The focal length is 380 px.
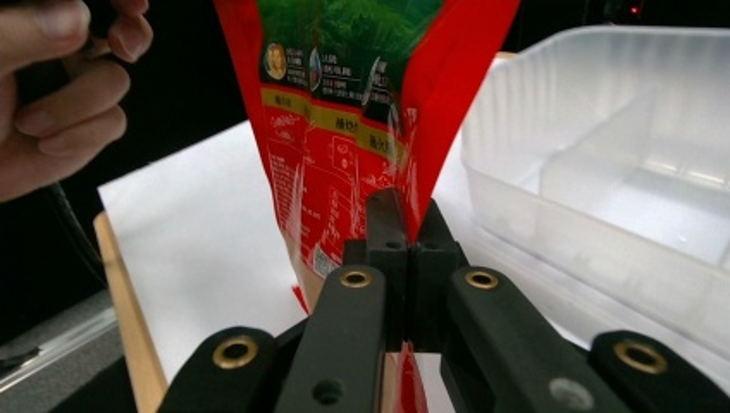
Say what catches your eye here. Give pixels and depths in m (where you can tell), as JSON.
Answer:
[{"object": "clear tray", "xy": [620, 171]}, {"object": "pouch", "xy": [352, 129], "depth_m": 0.107}]

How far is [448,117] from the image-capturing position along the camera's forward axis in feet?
0.245

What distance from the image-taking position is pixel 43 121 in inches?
6.98

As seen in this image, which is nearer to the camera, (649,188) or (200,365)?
(200,365)

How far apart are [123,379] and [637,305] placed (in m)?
0.339

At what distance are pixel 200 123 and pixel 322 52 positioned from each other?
102.5cm

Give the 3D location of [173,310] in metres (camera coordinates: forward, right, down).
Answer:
(0.251, -0.129, 0.071)

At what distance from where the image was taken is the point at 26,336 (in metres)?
1.117

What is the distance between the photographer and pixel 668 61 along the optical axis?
232 millimetres

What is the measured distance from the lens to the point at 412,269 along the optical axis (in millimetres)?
81

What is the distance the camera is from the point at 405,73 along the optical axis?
84 mm

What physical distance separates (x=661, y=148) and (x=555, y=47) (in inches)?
3.95

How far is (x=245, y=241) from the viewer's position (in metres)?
0.294

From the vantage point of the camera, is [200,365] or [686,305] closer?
[200,365]

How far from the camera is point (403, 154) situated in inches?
3.52

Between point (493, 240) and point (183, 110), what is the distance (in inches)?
37.91

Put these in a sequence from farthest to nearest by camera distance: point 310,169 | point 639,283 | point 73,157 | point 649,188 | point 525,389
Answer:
point 649,188 > point 73,157 > point 639,283 > point 310,169 > point 525,389

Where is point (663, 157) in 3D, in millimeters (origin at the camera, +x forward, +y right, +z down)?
(255, 206, -33)
